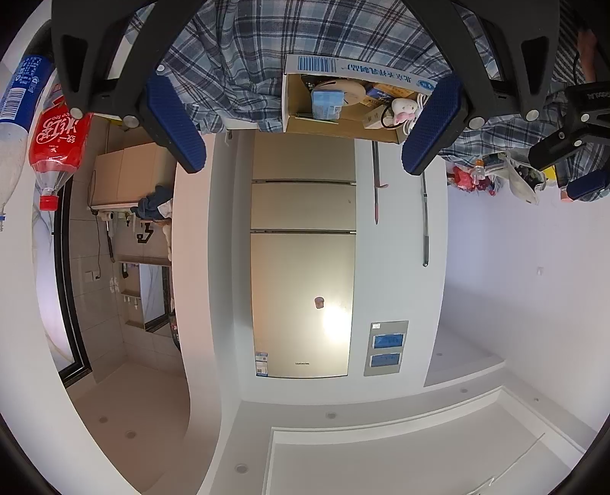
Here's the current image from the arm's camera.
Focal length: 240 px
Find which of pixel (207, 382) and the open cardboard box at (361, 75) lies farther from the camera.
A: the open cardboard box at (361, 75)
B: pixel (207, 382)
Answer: B
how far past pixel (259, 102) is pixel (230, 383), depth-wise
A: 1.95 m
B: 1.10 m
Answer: B
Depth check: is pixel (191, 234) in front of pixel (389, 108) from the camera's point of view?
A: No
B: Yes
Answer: A
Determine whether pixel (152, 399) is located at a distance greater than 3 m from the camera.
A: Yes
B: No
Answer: B
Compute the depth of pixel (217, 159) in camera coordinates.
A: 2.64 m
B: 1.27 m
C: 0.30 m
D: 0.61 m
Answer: B
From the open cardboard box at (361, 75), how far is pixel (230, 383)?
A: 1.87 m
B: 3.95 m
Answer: A
